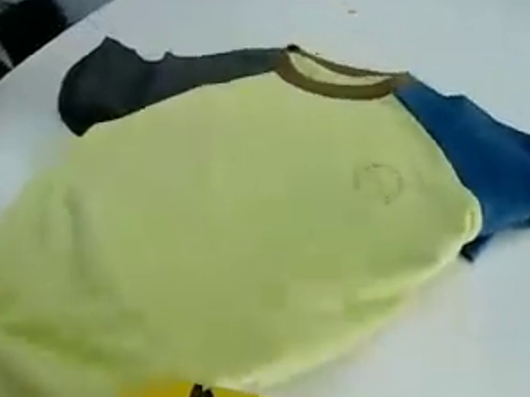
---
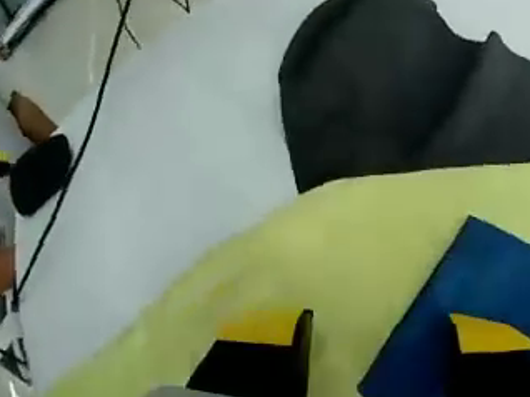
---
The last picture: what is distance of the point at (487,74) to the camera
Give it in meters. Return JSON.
{"result_m": 0.149}
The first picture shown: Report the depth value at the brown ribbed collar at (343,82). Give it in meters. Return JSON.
{"result_m": 0.328}
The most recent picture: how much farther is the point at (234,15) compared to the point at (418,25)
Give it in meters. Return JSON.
{"result_m": 0.122}
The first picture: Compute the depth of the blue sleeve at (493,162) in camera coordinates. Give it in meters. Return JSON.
{"result_m": 0.229}
